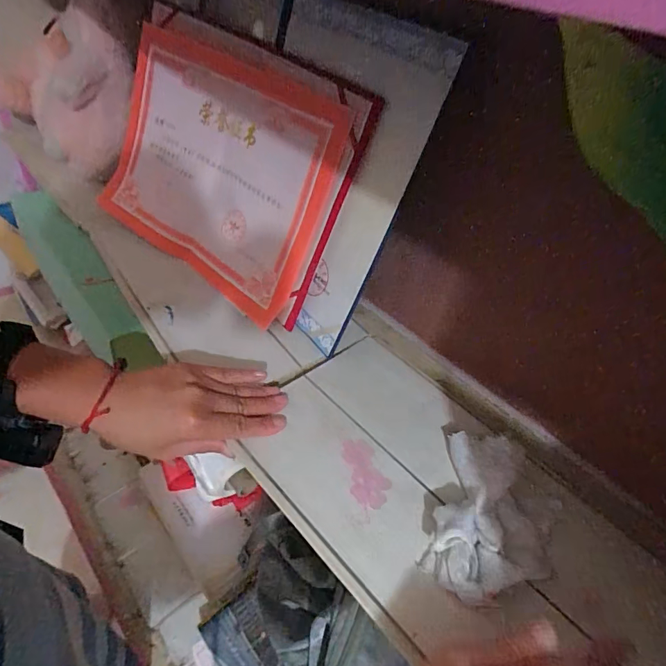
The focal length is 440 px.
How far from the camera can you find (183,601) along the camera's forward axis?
0.546 metres

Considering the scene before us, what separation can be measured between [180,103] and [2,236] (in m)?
0.495

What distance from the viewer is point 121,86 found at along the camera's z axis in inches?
21.74

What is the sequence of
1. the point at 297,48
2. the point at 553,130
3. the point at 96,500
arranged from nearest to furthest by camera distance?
the point at 553,130
the point at 297,48
the point at 96,500

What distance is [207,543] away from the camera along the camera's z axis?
1.877ft

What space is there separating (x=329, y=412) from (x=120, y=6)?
1.953ft

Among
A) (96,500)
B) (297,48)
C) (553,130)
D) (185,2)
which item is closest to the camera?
(553,130)

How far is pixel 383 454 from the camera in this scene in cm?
38.6

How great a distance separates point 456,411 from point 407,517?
127 millimetres

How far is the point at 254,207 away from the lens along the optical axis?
47.8cm

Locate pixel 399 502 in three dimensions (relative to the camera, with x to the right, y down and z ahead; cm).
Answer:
(5.4, 13.6, 35.3)

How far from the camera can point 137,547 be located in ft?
1.922

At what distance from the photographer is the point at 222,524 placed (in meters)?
0.577

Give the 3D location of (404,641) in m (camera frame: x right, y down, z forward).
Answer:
(0.046, 0.201, 0.287)

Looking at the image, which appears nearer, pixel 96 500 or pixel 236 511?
pixel 236 511

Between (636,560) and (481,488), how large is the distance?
13.6 centimetres

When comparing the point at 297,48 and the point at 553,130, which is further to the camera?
the point at 297,48

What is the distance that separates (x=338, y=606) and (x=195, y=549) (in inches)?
9.45

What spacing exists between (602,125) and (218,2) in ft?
1.280

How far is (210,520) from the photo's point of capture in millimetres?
582

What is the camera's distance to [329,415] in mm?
410

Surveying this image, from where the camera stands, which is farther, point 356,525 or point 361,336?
point 361,336

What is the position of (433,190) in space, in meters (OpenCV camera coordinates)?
(0.088, -0.125, 0.384)
